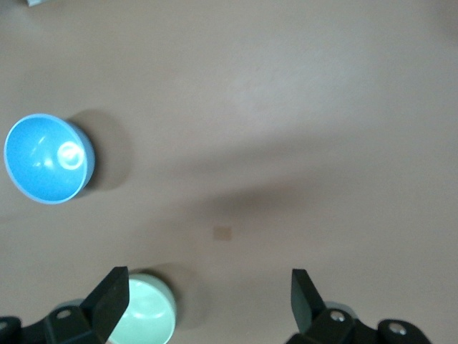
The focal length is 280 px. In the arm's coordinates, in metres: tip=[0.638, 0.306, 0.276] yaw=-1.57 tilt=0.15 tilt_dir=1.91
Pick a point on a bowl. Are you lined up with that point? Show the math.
Bowl: at (48, 153)
Where the gripper would land: (247, 181)
Error right in the picture ≈ -0.327 m
Error up in the picture ≈ 0.047 m
Picture right, in the arm's axes = (cos(yaw), sin(yaw)) = (cos(-1.57), sin(-1.57)) = (0.001, -1.000)
Picture up, in the arm's axes = (-sin(yaw), cos(yaw)) = (1.000, 0.001)
Move = error right × picture right + error up × picture up = -0.327 × (0.001, -1.000) + 0.047 × (1.000, 0.001) = (0.047, 0.327) m
Target = tip + move = (0.638, 0.306) + (0.047, 0.327) = (0.685, 0.633) m
Length of the move = √(0.047² + 0.327²) = 0.330 m
Lined up (within 0.02 m)? 0.330 ≥ 0.02, so no
